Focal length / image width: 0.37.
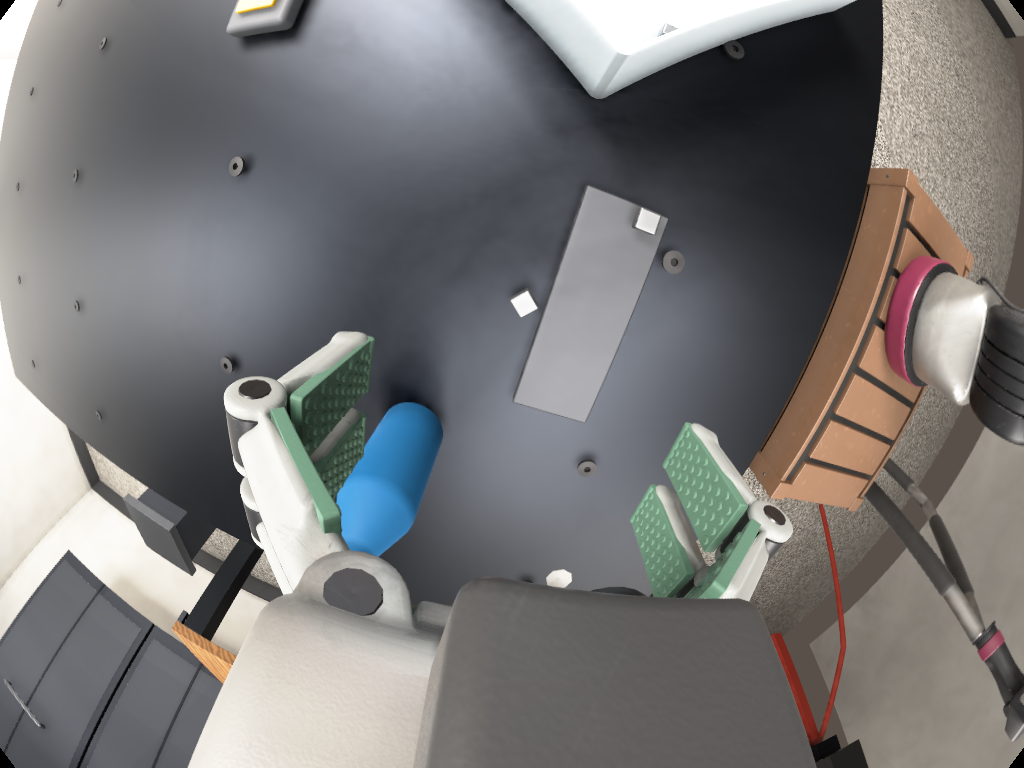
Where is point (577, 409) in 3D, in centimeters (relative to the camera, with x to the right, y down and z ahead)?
(6.6, 2.6, 37.9)

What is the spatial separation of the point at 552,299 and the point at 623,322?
7.0 cm

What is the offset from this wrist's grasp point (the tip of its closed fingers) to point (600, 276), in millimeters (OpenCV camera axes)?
(77, -117, 188)

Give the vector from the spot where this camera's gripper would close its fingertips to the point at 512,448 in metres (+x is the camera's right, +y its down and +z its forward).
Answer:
(-0.002, 0.051, 0.283)

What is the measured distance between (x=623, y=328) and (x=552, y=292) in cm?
7.5

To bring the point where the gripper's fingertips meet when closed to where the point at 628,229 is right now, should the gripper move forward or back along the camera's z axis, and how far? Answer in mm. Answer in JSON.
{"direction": "forward", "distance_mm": 168}

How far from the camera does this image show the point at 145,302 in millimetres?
354

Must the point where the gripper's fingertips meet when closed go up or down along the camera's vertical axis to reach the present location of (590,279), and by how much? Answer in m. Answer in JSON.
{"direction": "up", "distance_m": 0.114}

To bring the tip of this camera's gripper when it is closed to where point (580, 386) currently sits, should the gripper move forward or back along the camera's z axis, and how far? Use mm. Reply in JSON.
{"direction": "forward", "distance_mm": 234}

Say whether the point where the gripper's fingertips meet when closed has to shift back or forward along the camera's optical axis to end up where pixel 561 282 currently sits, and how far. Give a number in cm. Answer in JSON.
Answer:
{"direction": "forward", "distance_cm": 19.2}

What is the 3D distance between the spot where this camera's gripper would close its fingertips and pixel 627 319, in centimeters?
24.2

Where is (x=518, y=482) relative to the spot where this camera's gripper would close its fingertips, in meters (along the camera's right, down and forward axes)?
(0.005, 0.096, 0.303)

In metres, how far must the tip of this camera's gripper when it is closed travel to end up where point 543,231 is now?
0.244

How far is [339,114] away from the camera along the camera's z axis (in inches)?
10.68

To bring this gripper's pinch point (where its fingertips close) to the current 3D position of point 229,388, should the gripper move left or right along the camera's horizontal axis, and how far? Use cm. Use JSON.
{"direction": "left", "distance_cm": 6.8}

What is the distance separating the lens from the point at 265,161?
0.944 ft

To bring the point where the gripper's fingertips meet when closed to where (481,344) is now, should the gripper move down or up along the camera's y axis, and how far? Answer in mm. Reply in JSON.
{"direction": "up", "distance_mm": 59}

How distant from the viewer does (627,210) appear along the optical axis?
11.63 inches

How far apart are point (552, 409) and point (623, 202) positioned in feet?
0.691

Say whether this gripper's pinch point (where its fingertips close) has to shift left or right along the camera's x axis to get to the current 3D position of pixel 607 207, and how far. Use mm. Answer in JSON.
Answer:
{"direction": "right", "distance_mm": 80}
